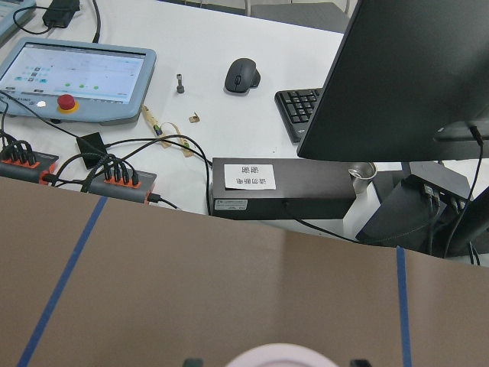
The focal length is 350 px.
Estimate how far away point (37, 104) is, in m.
0.65
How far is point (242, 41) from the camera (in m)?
0.89
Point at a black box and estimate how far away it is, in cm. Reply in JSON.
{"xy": [316, 190], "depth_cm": 56.0}
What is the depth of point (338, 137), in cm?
46.2
